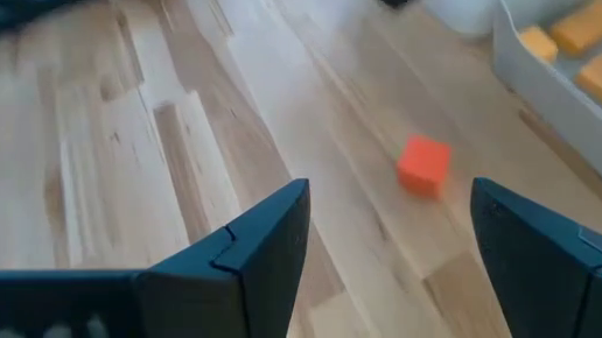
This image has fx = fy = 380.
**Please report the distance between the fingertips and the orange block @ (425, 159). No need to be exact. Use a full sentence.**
The separation between the fingertips and the orange block @ (425, 159) measures 15 centimeters.

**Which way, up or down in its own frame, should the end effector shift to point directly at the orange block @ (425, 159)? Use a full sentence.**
In gripper coordinates, pointing straight at the orange block @ (425, 159) requires the gripper to move down.

